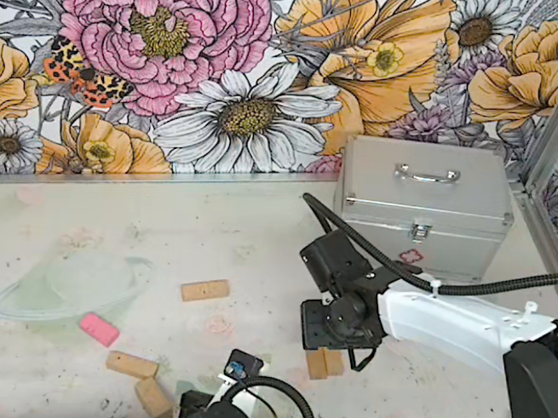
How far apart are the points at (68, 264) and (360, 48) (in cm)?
61.0
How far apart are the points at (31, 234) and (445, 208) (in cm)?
70.4
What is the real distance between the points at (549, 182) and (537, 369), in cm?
86.9
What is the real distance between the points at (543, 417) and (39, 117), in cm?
94.4
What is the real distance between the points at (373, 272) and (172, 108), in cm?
56.3
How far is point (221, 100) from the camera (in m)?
1.140
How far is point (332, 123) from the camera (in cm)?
118.3
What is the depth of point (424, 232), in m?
1.008
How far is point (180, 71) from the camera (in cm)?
109.6
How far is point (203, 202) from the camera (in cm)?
121.8
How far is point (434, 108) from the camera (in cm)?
116.0
